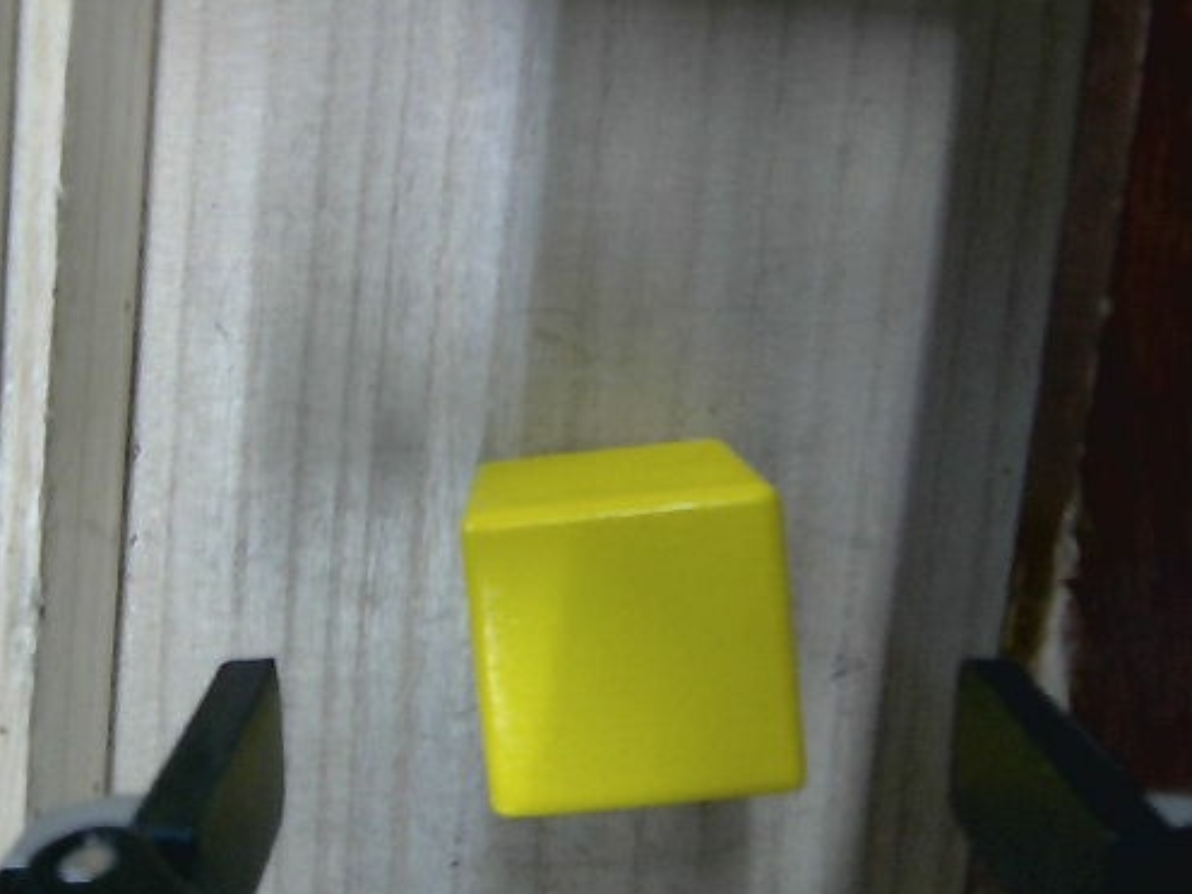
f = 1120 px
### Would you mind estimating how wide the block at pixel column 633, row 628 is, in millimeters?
The breadth of the block at pixel column 633, row 628 is about 49 mm.

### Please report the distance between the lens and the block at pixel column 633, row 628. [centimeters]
The depth of the block at pixel column 633, row 628 is 17.1 cm.

